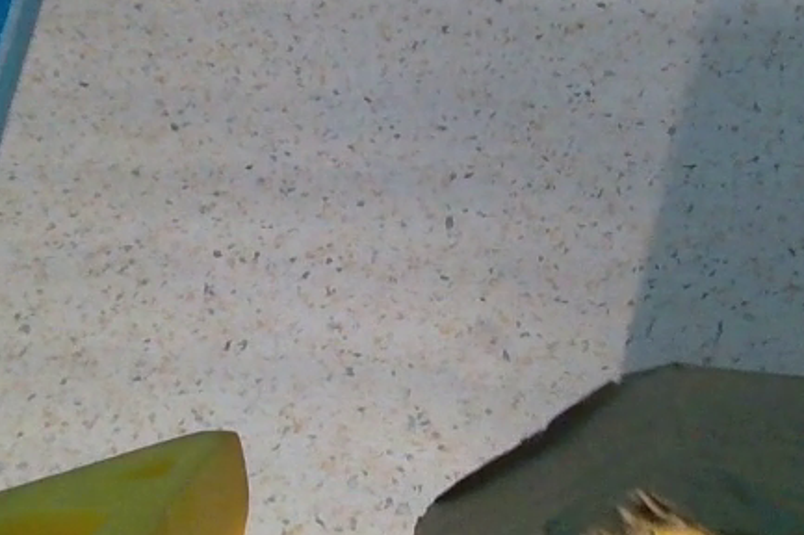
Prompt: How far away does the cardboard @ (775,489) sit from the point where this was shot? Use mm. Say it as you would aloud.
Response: Seventy-four millimetres.

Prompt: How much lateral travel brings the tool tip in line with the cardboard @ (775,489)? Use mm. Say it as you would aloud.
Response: Thirty-four millimetres right.

